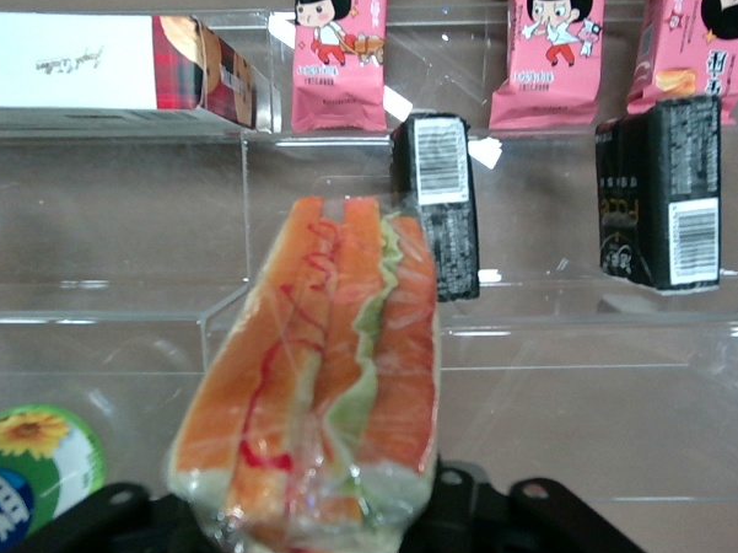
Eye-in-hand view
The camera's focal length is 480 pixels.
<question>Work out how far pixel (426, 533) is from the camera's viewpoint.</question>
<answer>about 3.2 inches</answer>
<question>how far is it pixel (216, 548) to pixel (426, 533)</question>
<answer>about 1.4 inches</answer>
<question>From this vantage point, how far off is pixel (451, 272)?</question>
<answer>about 7.2 inches</answer>
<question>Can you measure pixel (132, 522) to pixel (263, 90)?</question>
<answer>about 10.8 inches</answer>
